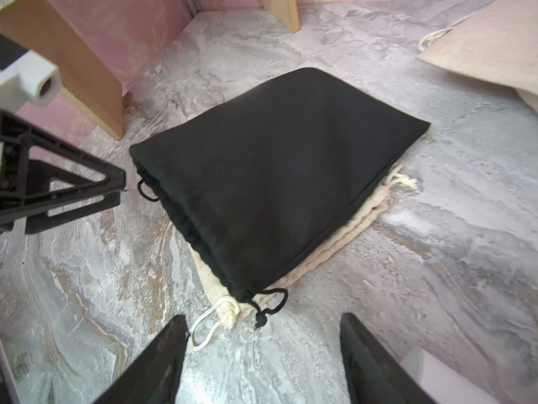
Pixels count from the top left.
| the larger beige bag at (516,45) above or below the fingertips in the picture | Above. |
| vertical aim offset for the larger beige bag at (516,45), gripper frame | 111 mm up. |
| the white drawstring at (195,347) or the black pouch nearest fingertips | The black pouch. |
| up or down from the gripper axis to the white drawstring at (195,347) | Down. |
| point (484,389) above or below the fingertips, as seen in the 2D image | Below. |
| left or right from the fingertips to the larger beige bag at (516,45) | Right. |
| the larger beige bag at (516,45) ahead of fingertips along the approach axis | 169 mm. |
